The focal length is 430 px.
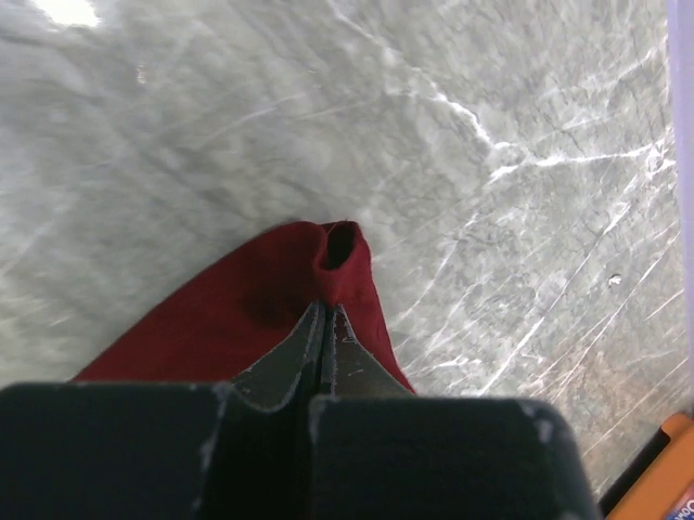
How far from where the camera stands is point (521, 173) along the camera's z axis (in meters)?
0.253

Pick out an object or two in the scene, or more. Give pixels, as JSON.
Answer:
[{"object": "cloth tuft", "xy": [342, 255]}]

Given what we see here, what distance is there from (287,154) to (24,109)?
0.090m

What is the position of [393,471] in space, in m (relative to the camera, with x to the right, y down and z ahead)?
(0.003, 0.015, 0.030)

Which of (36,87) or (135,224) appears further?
(135,224)

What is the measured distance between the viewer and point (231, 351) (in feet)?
0.612

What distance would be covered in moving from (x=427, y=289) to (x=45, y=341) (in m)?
0.187

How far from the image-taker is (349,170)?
0.196 metres

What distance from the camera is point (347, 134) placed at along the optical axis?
18.9cm

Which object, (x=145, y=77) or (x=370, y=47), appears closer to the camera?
(x=145, y=77)

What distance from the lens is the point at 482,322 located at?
28.9 centimetres

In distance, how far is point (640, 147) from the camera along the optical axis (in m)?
0.304

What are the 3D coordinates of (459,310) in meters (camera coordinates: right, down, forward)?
(0.073, 0.031, 0.272)

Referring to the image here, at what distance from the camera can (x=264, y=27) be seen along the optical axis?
0.156m

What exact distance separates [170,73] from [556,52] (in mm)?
202

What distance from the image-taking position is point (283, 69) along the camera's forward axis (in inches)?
6.50

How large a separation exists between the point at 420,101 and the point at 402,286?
0.322 feet

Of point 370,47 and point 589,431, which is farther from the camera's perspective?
point 589,431
